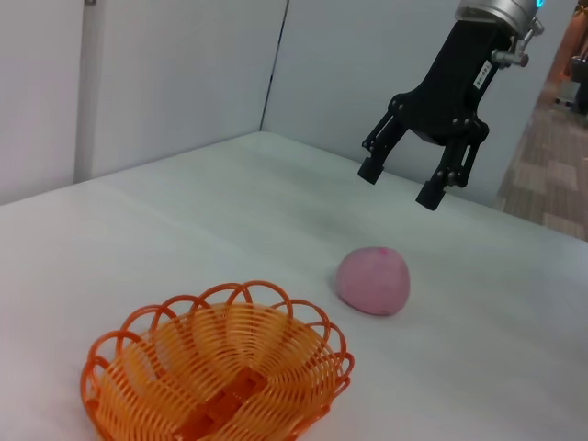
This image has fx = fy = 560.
Out of the peach at pixel (372, 280) and the pale wall at pixel (166, 74), closest to the camera is the peach.
Ranking point (470, 77) and point (55, 424) by depth, the farther comes out as point (470, 77).
Looking through the camera, point (571, 213) is about 267 centimeters away.
Relative to the camera, point (428, 66) sits at a depth of 81 centimeters.
The range from the camera to point (114, 147) is 62 centimeters.
Between point (420, 16) and point (86, 124), the one that comes first in depth is point (86, 124).
Measured in 3D, the distance from the pale wall at pixel (166, 74) to the peach at pixel (372, 280) is 36 centimeters.
